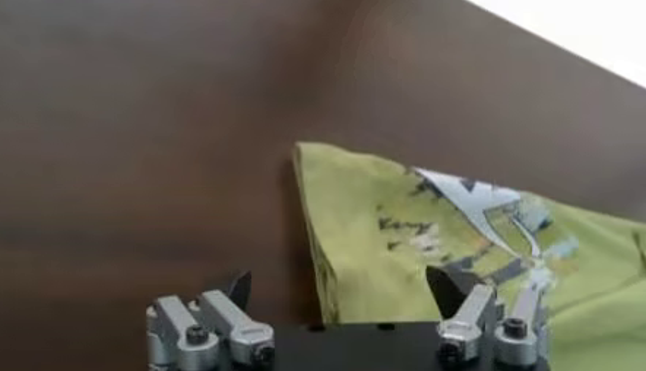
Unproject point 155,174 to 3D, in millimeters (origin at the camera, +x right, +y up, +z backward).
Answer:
(-90, 6, -259)

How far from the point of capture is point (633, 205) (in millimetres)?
522

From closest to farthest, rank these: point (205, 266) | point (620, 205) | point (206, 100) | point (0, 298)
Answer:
point (0, 298), point (205, 266), point (206, 100), point (620, 205)

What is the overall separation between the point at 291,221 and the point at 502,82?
33.9 centimetres

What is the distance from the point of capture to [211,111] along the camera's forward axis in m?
0.30

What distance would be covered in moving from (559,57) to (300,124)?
470 millimetres

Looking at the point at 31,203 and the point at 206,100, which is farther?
the point at 206,100

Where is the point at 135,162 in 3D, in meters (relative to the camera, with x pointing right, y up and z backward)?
(-0.101, 0.012, -0.257)

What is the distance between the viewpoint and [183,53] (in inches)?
12.30

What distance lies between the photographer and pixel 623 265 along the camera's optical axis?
424 mm

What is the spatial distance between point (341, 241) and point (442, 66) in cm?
26.0

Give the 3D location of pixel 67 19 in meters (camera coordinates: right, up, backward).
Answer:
(-0.152, 0.099, -0.280)

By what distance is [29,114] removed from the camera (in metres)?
0.24

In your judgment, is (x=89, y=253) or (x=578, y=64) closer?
(x=89, y=253)

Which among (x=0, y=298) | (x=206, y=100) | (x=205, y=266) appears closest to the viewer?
(x=0, y=298)

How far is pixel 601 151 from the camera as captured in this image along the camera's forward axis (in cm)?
55.2

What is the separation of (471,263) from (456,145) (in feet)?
0.39

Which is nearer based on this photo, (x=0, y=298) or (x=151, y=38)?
(x=0, y=298)

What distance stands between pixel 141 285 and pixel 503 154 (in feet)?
1.11

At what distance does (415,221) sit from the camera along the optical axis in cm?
32.8

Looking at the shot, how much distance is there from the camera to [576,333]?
0.34 metres

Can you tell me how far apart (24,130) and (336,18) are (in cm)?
27.4

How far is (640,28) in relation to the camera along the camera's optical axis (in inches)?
36.30
